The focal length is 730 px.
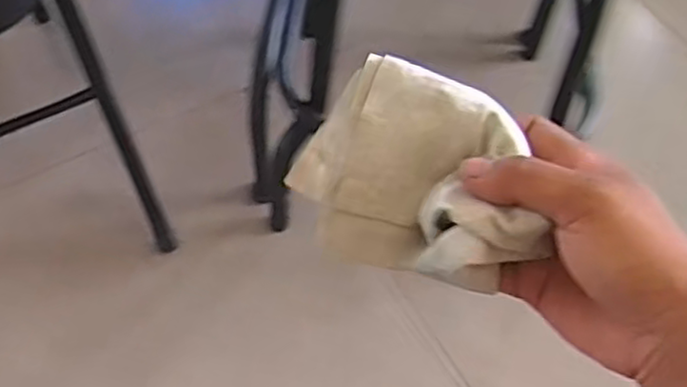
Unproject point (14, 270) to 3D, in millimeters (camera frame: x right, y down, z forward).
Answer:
(-386, 90, 852)

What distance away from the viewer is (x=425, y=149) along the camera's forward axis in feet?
1.197

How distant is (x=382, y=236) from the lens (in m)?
0.371

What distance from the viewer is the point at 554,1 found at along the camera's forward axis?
1.002 meters

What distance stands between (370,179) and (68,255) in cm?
60.2

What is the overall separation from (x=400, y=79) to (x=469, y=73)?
2.549 ft

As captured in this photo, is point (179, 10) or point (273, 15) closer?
point (273, 15)

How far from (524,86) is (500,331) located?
0.435m

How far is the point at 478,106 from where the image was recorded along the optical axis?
361 millimetres

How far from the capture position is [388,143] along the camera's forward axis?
370 mm

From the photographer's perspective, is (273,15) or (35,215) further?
(35,215)

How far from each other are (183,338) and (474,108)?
1.828 ft

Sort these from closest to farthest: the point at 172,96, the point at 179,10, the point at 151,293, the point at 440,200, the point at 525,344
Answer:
1. the point at 440,200
2. the point at 525,344
3. the point at 151,293
4. the point at 172,96
5. the point at 179,10

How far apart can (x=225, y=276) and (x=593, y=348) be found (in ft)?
1.839

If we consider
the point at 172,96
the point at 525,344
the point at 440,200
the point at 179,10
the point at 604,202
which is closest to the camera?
the point at 604,202

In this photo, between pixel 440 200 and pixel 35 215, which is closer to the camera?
pixel 440 200

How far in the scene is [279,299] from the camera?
816 mm

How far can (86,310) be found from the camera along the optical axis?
0.837m

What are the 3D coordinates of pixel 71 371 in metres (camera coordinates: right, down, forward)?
(-0.302, 0.197, 0.806)

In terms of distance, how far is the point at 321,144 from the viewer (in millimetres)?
386

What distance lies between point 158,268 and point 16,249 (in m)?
0.172

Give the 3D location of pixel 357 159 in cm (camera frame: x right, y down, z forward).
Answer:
(0.7, -1.7, 37.5)

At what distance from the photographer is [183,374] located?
2.617 ft
